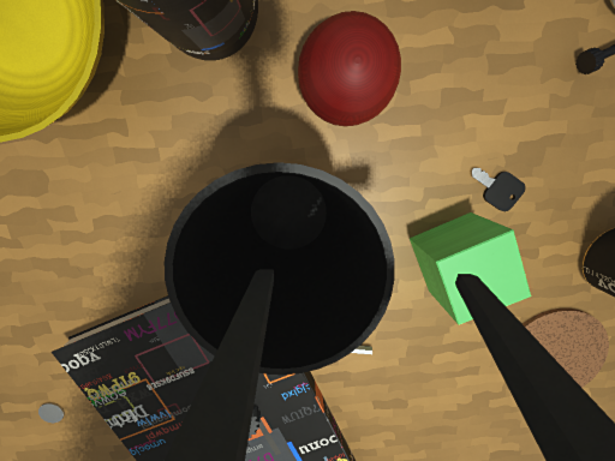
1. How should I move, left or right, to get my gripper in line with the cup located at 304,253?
left
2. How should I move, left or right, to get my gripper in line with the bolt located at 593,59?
right
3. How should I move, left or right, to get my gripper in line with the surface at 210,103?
left
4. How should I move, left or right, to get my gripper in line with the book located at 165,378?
left
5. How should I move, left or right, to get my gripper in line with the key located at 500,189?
right
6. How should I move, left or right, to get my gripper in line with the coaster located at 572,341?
right
